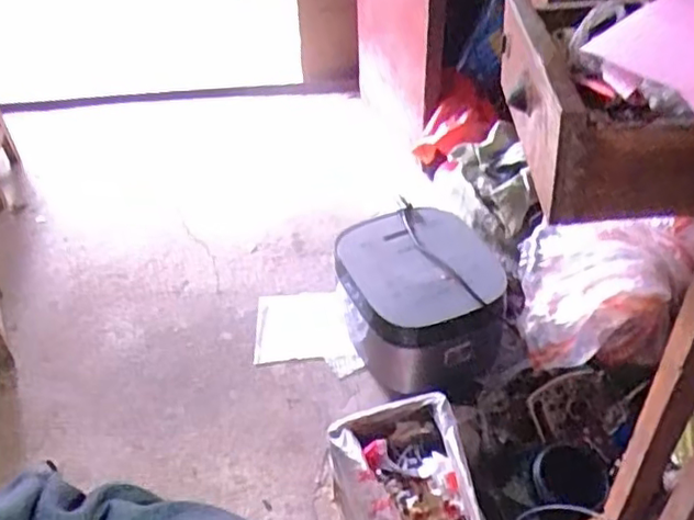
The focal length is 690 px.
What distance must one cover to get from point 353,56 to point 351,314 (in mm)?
1032

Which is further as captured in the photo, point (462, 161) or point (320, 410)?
point (462, 161)

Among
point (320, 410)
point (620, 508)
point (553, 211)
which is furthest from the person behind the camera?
point (320, 410)

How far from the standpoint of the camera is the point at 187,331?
1.37m

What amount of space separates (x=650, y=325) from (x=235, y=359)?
2.422ft

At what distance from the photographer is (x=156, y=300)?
1435 millimetres

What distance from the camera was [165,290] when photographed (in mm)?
1447

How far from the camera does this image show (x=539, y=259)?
118.7 cm

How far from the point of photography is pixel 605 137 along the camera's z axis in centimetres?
61.4

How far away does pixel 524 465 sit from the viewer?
1.11m

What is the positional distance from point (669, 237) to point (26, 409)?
3.838 feet

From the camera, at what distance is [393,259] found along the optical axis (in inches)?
46.96

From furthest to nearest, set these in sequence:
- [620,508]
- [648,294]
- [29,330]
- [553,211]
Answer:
[29,330] > [648,294] > [620,508] > [553,211]

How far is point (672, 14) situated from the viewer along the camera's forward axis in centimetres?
59.8

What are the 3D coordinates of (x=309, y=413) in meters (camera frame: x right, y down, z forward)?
(-0.068, 0.273, 1.229)

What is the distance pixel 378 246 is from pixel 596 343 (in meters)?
0.40

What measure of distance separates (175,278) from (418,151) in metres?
0.71

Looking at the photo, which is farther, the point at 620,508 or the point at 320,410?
the point at 320,410

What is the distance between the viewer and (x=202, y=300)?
57.17 inches

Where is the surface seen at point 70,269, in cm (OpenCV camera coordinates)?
(-58.6, 2.0, 146.2)

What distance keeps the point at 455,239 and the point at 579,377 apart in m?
0.32

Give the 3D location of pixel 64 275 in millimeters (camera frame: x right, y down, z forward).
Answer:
(-596, 34, 1452)

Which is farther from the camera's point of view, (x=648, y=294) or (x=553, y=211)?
(x=648, y=294)
